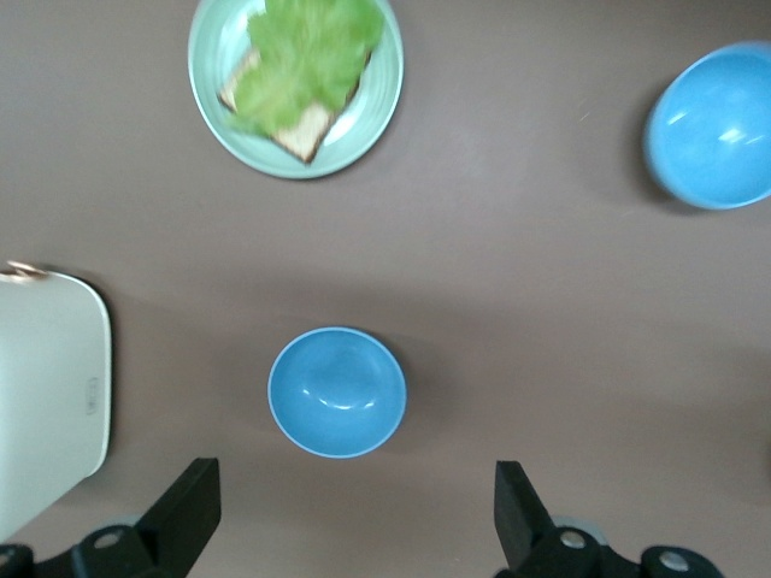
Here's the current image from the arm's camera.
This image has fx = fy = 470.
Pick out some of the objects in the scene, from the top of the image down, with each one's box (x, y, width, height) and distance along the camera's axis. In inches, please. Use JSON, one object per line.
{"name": "light green plate", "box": [188, 0, 216, 179], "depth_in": 17.2}
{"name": "green lettuce leaf", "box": [230, 0, 154, 136], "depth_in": 16.2}
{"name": "blue bowl", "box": [643, 41, 128, 169], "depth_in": 17.4}
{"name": "bread slice", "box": [218, 49, 141, 115], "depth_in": 17.5}
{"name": "white cutting board", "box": [0, 267, 112, 275], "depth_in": 16.6}
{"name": "blue bowl", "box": [267, 328, 139, 131], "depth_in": 19.7}

